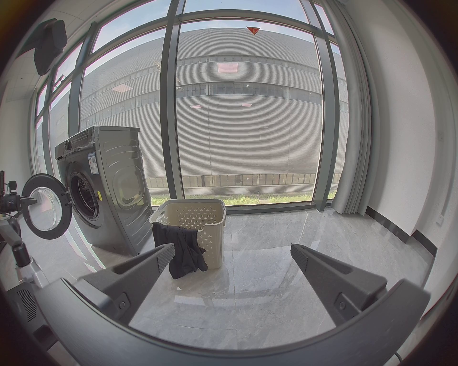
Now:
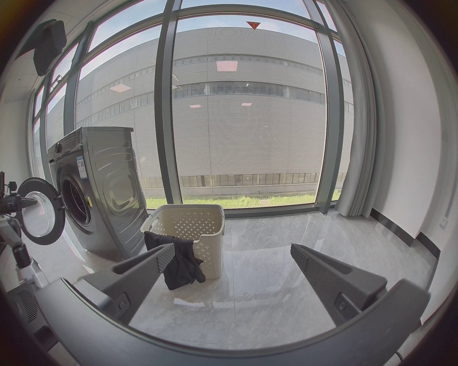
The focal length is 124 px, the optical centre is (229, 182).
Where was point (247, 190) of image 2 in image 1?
[247, 190]
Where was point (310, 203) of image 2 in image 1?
[307, 201]
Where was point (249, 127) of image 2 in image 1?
[249, 128]
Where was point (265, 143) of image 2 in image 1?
[263, 143]
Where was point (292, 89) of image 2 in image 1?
[292, 90]
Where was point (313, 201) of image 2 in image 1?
[310, 199]
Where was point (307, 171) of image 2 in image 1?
[306, 172]
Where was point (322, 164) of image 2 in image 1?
[318, 164]
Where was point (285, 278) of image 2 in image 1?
[282, 268]
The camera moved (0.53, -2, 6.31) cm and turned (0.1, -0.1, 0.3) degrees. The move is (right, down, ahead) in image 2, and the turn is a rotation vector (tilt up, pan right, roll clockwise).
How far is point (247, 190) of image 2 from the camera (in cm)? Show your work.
Same point in image 1: (247, 190)
Lens distortion: small
With the camera's turn undone = (247, 190) rotated by (-0.1, 0.1, -0.3) degrees = (247, 190)
Disparity in x = 247 - 247 = 0 px, too small to triangulate
Depth by eye ≈ 114.1 cm
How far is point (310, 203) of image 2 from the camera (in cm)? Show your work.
Same point in image 1: (307, 201)
Lens distortion: too large to triangulate
Depth by eye ≈ 122.3 cm
